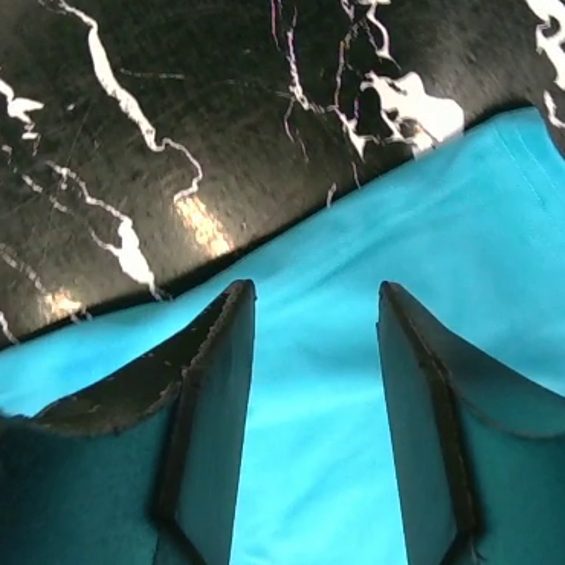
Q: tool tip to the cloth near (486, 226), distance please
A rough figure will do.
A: About 10 cm
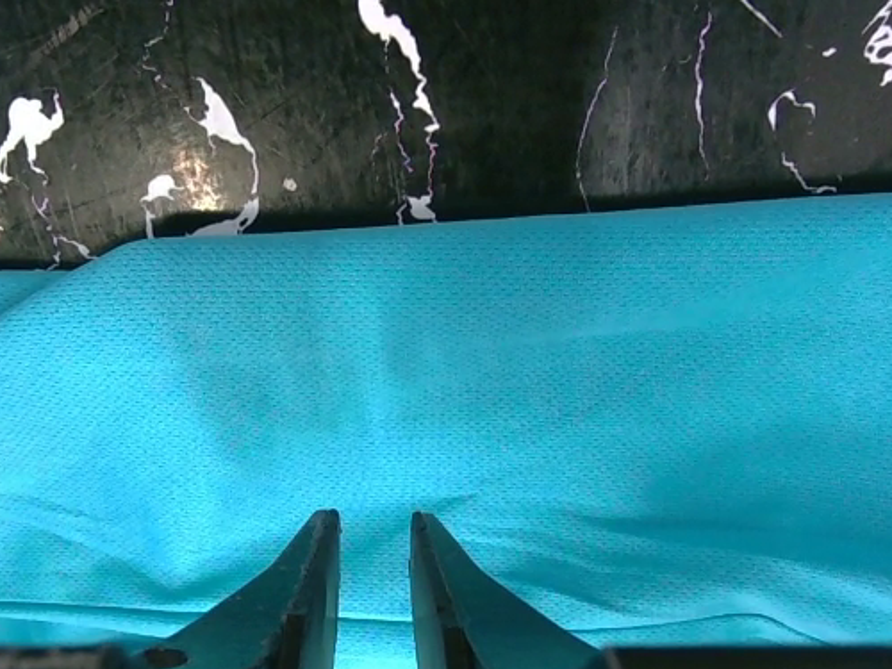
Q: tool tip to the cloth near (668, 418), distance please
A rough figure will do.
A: About 8 cm
